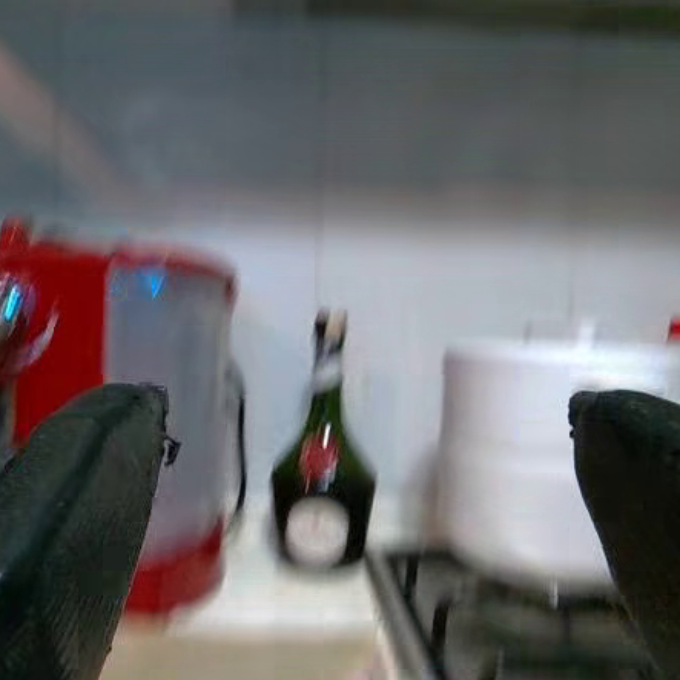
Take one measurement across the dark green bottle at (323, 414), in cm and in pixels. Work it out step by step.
Real span: about 23.0 cm
Edges: (323, 310), (323, 568)
Span in the image = 568 - 310 = 258 px
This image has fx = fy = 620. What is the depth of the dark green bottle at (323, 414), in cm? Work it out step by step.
Distance from the camera = focal length * real span / span in the image = 620 * 23.0 / 258 = 55.3 cm
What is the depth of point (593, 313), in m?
0.72
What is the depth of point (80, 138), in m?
0.66
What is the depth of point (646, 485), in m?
0.08
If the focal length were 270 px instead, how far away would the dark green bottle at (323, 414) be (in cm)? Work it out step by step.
Distance from the camera = focal length * real span / span in the image = 270 * 23.0 / 258 = 24.1 cm
